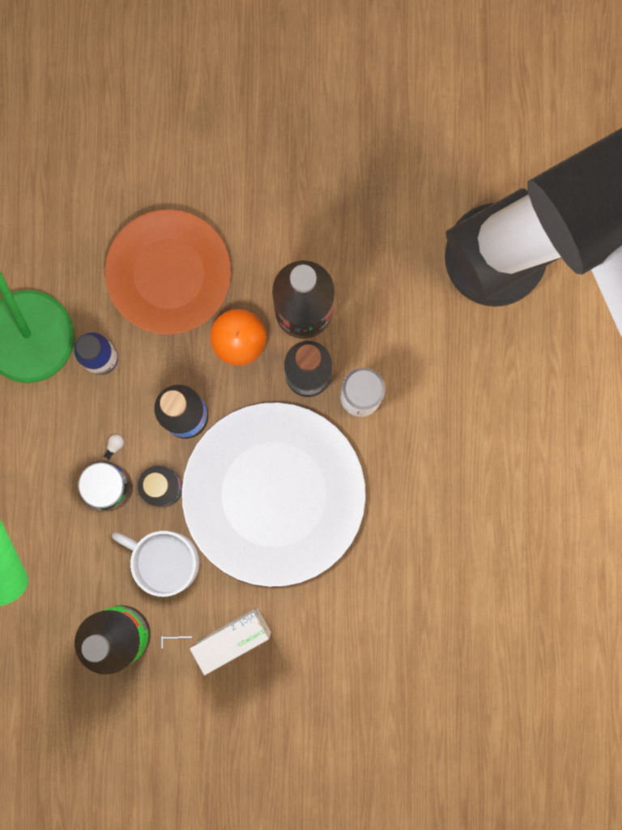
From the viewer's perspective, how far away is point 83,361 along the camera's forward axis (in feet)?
7.455

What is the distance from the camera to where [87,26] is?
7.900 ft

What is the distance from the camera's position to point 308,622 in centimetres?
235.5

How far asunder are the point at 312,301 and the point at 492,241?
0.740ft

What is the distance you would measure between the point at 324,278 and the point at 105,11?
528 millimetres

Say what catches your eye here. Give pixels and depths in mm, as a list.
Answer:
- bottle (308, 368): 2146 mm

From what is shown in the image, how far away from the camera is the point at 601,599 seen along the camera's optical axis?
7.738 ft

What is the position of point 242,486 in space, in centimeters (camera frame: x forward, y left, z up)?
(236.3, 9.0, -9.4)

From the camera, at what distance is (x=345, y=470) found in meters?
2.354

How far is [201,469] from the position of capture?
235.3cm

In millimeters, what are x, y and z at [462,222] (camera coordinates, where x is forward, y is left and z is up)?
(2272, -192, 243)

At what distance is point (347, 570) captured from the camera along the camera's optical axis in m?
2.360

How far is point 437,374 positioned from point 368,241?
200mm

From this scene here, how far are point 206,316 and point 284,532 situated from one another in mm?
300

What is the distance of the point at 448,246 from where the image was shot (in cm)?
235.6
